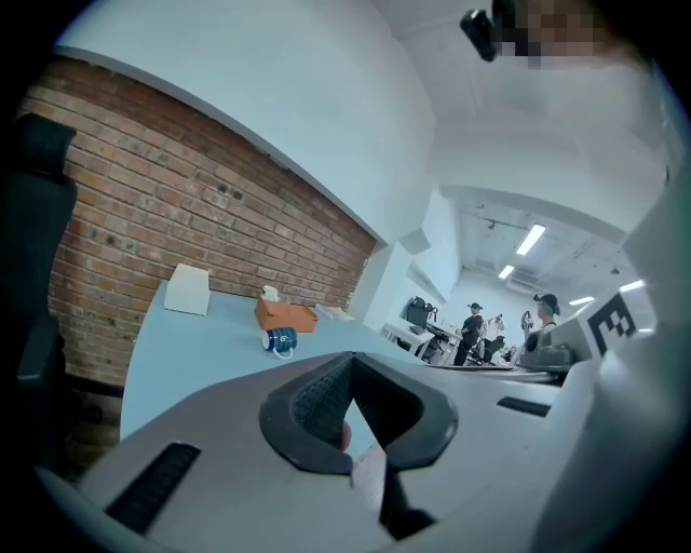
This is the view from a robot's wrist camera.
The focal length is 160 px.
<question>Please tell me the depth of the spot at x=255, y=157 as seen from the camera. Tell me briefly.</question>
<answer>0.58m, roughly.</answer>
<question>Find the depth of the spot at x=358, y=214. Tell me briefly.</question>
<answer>0.97m or so.</answer>
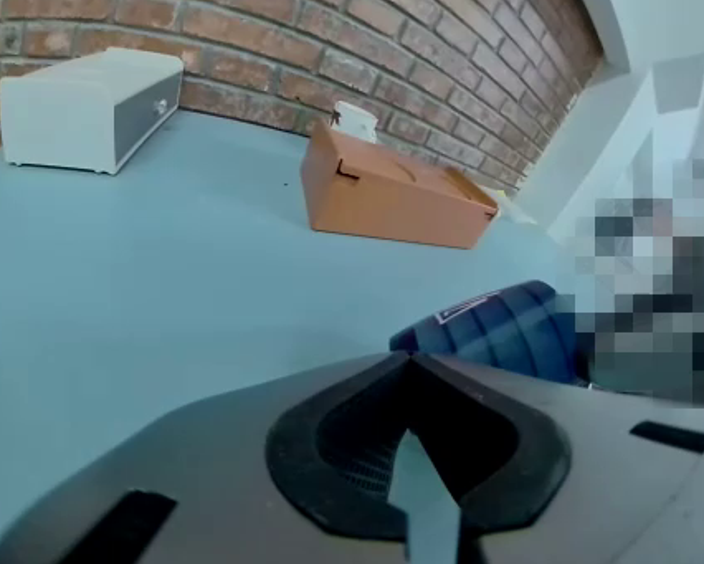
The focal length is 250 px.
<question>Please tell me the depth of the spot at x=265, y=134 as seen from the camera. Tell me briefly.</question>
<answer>0.38m, roughly.</answer>
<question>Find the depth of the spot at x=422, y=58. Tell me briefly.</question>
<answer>0.36m or so.</answer>
